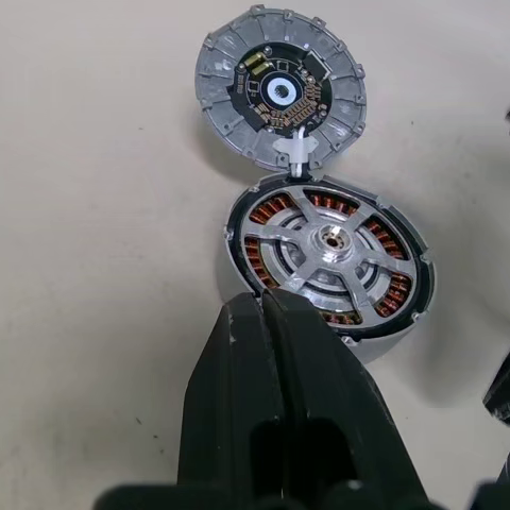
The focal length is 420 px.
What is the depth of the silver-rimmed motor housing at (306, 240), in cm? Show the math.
Physical size ≈ 8.2 cm
Edge pixels: (235, 205), (429, 302)
Size in pixels = √((429 − 235)² + (302 − 205)²) = 217 px
Distance from the camera = focal length × physical size / size in pixels = 420 × 8.2 / 217 = 15.9 cm
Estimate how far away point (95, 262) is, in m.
0.176
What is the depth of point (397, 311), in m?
0.150
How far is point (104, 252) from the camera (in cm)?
18.0
